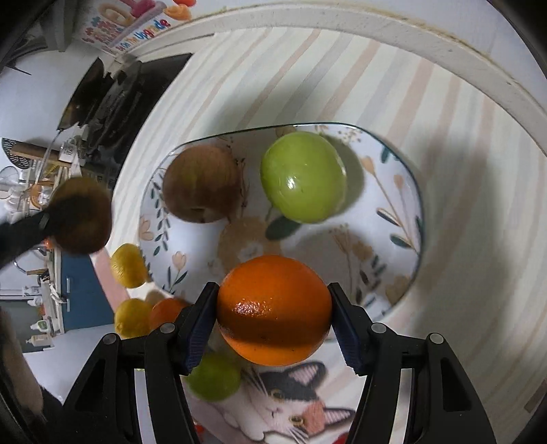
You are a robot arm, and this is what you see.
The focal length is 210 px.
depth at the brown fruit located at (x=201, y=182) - 5.4 in
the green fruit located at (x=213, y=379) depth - 6.0 in
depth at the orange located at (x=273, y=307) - 3.5 in
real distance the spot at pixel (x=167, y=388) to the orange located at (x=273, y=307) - 2.2 in
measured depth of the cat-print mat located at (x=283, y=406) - 6.4 in
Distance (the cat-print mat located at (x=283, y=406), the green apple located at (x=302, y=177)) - 8.5 in
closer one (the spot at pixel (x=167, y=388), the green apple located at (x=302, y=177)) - the spot at pixel (x=167, y=388)
